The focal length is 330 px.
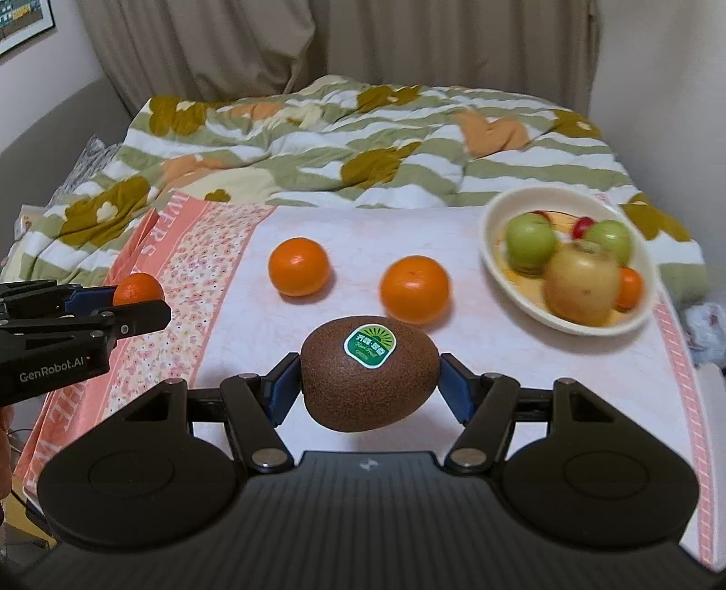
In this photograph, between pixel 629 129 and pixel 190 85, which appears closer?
pixel 629 129

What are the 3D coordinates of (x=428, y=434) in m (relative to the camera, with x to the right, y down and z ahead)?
(0.044, 0.113, 0.226)

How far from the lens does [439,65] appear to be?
116.5cm

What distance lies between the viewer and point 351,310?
30.6 centimetres

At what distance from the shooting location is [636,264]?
27.9 centimetres

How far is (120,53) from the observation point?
980 mm

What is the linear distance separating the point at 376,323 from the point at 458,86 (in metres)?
1.406

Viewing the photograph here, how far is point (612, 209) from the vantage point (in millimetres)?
311

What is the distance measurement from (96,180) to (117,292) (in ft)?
3.426

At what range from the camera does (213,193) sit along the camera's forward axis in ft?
2.422

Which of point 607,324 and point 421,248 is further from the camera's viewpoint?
point 421,248

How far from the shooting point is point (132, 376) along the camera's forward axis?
0.276m

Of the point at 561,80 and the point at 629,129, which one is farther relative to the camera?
the point at 561,80

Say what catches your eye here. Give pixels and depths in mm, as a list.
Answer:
- rumpled green-striped quilt [363, 136]: 878 mm
- white oval bowl [492, 213]: 328 mm
- brown kiwi [370, 377]: 116 mm

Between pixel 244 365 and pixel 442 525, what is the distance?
270 millimetres

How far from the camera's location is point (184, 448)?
0.178 ft

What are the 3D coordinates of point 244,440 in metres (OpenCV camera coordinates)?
(-0.026, 0.034, 0.063)

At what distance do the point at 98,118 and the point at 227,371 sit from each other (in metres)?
1.557
